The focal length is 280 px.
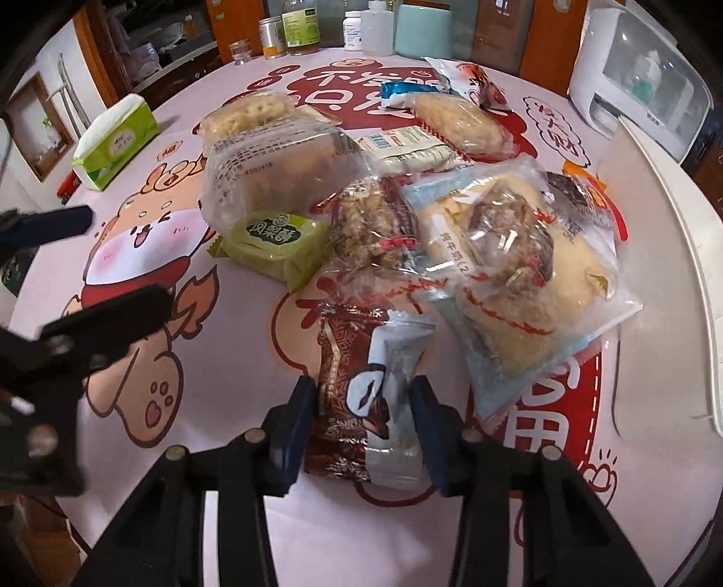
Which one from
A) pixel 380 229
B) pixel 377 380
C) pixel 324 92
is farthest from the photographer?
pixel 324 92

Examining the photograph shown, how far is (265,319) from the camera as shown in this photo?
0.470 ft

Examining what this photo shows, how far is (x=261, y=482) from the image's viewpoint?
6.2cm

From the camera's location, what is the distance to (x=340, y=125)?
0.222 m

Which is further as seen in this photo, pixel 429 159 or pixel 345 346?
pixel 429 159

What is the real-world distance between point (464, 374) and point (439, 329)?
0.088ft

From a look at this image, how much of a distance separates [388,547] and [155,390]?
0.503 feet

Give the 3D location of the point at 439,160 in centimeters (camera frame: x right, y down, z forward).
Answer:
(5.7, -11.0, 17.5)

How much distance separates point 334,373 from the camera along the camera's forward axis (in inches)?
4.48

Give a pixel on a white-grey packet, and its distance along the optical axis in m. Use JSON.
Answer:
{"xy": [397, 361], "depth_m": 0.112}

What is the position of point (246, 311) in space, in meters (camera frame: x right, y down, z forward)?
(-0.064, 0.000, 0.145)

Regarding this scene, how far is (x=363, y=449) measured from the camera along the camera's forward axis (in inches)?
4.06

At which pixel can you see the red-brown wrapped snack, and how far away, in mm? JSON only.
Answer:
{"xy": [343, 356], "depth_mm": 115}

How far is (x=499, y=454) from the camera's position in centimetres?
6.6

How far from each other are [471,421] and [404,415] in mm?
38

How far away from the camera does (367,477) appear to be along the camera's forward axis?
102 mm

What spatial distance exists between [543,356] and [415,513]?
0.096 m

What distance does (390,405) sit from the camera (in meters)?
0.106

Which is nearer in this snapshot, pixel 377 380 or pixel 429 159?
pixel 377 380
